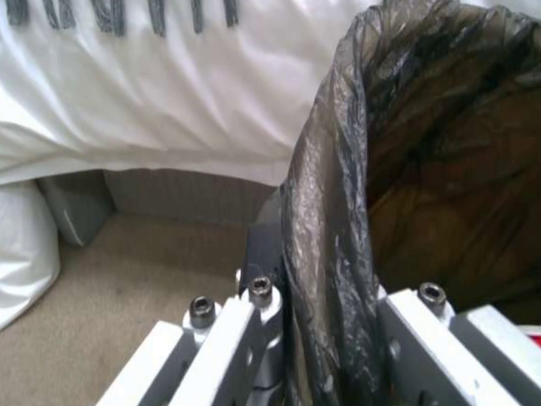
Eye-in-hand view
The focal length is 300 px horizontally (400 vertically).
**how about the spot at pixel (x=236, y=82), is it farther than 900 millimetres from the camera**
No

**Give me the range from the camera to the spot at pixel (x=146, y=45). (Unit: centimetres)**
39.4 centimetres

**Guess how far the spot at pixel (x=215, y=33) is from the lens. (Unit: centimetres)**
36.7 centimetres

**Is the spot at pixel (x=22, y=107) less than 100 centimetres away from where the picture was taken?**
Yes

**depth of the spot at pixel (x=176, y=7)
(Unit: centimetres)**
36.6 centimetres

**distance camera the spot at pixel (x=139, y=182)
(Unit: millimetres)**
725 millimetres

